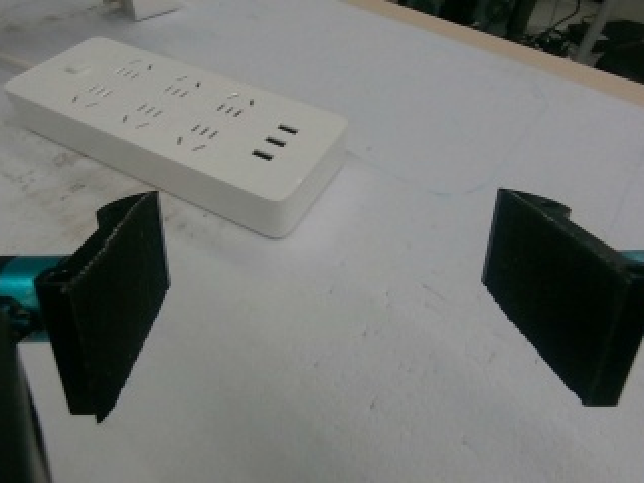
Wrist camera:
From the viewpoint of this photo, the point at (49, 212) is nine inches away.
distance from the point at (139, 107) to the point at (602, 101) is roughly fourteen inches
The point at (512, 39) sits sixty-seven inches from the camera.
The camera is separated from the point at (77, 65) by eleven inches.
